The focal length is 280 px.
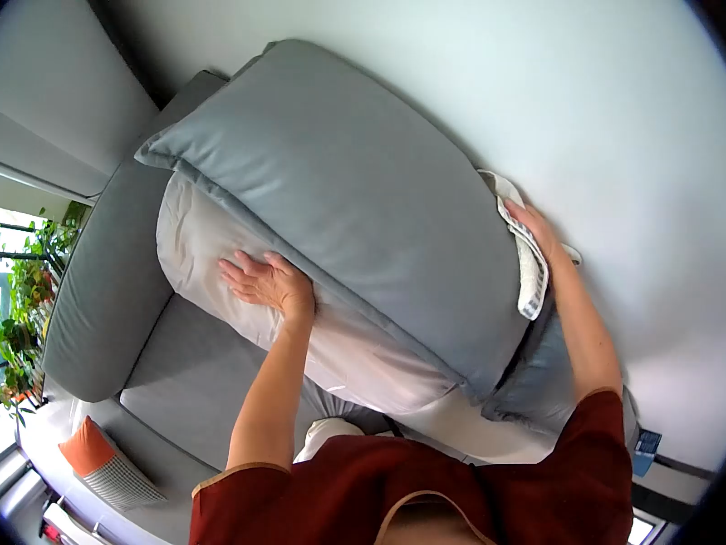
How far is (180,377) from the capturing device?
2.206 feet

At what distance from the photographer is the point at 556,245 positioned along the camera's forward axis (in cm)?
30.9

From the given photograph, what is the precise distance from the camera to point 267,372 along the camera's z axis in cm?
30.9

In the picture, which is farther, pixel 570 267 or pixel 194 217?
pixel 194 217

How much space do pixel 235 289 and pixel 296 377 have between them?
0.191 m

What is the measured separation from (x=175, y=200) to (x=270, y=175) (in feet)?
0.776

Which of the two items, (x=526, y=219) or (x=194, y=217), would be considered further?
(x=194, y=217)

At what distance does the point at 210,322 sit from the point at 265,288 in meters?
0.385

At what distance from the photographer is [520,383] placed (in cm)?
39.8

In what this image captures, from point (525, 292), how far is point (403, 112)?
0.263m

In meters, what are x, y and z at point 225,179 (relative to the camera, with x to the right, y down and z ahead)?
(-0.151, -0.102, 0.269)

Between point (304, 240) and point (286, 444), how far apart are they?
9.17 inches

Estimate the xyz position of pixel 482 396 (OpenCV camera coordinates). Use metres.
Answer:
(0.187, 0.191, 0.374)

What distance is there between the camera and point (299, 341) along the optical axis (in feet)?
1.242

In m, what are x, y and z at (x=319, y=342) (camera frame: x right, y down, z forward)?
(-0.073, 0.119, 0.461)

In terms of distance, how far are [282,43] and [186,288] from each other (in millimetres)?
462

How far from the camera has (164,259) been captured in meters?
0.433

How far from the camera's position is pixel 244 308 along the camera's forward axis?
45.8cm

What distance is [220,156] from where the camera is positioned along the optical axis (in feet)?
0.819

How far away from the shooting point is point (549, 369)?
0.392 m
